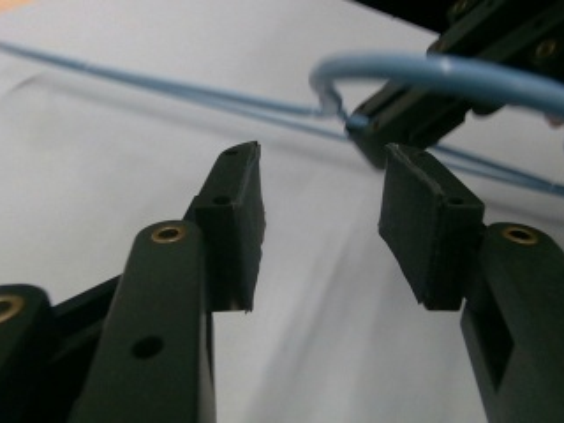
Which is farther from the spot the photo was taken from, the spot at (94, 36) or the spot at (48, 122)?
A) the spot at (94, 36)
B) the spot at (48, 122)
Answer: A
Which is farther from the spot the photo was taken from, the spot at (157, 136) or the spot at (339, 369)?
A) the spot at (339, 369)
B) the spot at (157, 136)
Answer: B
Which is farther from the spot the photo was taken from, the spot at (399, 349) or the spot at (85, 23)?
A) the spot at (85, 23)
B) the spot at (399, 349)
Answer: A
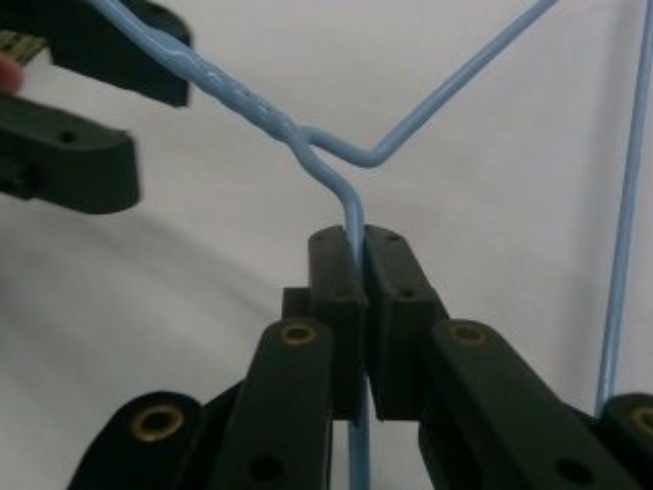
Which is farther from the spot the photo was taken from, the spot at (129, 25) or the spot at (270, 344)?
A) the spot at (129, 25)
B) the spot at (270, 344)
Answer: A
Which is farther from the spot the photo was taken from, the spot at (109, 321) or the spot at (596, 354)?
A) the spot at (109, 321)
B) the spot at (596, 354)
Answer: A
